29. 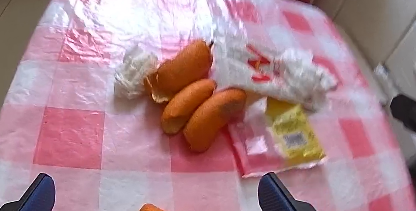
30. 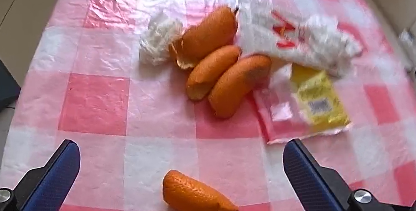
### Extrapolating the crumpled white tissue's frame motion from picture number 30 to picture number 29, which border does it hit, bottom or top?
Bottom

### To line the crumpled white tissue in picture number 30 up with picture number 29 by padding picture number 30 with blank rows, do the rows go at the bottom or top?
Top

